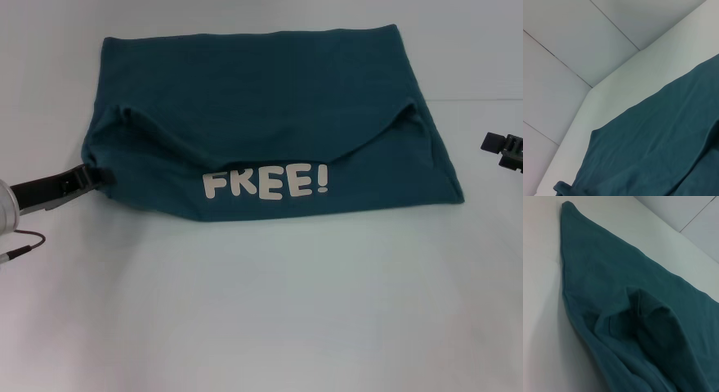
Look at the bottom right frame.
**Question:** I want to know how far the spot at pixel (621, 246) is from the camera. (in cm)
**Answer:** 49.2 cm

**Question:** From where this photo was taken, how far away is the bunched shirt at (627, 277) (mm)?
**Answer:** 430 mm

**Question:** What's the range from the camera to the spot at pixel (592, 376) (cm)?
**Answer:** 24.3 cm

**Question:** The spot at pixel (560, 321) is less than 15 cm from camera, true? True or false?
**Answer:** false

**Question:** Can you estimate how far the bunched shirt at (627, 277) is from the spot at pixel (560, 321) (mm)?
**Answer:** 192 mm

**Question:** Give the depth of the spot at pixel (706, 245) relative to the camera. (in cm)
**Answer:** 102.7 cm

